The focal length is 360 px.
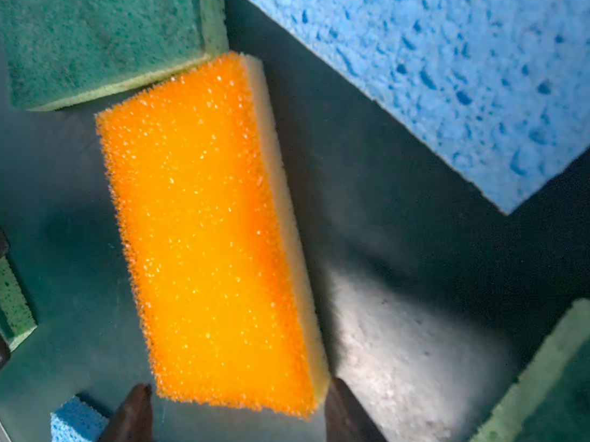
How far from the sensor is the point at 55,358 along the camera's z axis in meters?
0.21

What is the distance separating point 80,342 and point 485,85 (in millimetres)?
218

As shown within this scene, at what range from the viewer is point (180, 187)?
0.396ft

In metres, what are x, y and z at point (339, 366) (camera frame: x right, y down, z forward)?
(0.014, 0.048, 0.136)

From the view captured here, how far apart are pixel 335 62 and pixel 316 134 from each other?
2.4 centimetres

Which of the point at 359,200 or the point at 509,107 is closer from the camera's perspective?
the point at 509,107

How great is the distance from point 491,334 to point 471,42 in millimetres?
75

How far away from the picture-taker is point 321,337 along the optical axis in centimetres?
13.7

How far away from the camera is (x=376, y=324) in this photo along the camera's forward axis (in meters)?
0.13

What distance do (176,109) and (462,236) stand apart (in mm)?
95

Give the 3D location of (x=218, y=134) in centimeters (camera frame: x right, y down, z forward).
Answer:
(-2.5, -2.6, 11.2)

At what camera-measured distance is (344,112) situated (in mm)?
120

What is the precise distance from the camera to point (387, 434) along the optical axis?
13.4 centimetres

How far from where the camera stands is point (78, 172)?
6.75 inches

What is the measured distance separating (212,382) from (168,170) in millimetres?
73

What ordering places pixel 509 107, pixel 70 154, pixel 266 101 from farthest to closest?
pixel 70 154 → pixel 266 101 → pixel 509 107

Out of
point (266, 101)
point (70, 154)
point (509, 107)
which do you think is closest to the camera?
point (509, 107)

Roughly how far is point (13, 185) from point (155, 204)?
14.1 cm

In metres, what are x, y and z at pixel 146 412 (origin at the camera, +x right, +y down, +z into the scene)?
(-0.036, 0.043, 0.084)

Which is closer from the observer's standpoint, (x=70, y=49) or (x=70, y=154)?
(x=70, y=49)

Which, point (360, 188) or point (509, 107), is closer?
point (509, 107)

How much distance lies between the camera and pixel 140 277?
0.443 ft

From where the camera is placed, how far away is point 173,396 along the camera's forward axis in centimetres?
14.0
